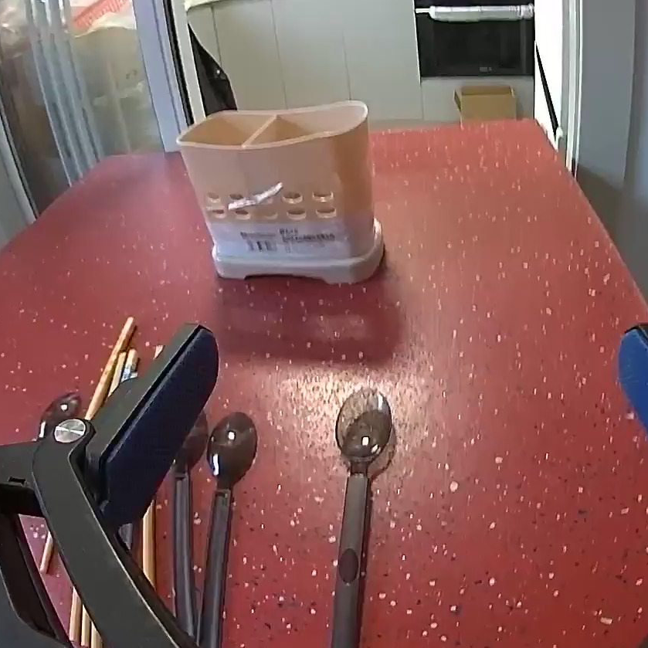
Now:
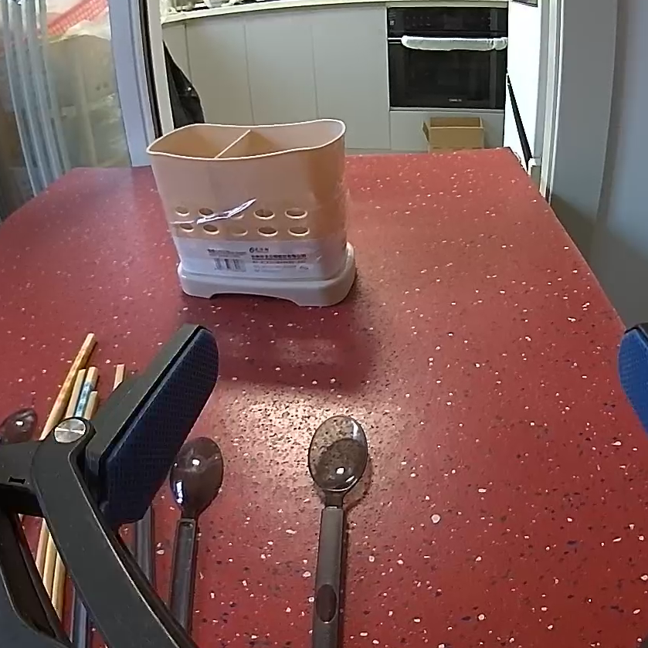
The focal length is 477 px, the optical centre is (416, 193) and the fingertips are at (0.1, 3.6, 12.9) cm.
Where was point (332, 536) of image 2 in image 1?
[356, 503]
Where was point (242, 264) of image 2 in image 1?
[274, 245]
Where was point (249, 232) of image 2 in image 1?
[279, 215]
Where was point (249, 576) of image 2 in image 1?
[279, 541]
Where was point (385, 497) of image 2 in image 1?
[408, 466]
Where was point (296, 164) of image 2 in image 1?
[322, 148]
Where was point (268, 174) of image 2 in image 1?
[295, 159]
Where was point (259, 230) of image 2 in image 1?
[289, 212]
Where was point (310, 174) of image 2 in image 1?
[335, 158]
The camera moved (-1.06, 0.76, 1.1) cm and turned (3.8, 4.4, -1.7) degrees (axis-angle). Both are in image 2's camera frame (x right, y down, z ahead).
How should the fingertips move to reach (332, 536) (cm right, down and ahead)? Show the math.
In image 1: (356, 503)
Lens distortion: too large to triangulate
Depth by eye ≈ 18.2 cm
Right of the camera ≈ -4.0 cm
Down from the camera ≈ 16.4 cm
From the fingertips = (right, down, depth) - fingertips = (-4.0, 16.4, 18.2) - (0.1, 3.6, 12.9) = (-4.1, 12.8, 5.3) cm
Is that point where the fingertips would close? no
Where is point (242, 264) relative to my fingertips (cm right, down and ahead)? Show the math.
In image 1: (274, 245)
Lens distortion: too large to triangulate
Depth by eye ≈ 35.4 cm
Right of the camera ≈ -13.7 cm
Down from the camera ≈ 5.6 cm
From the fingertips = (right, down, depth) - fingertips = (-13.7, 5.6, 35.4) - (0.1, 3.6, 12.9) = (-13.8, 2.0, 22.5) cm
Is that point where the fingertips would close? no
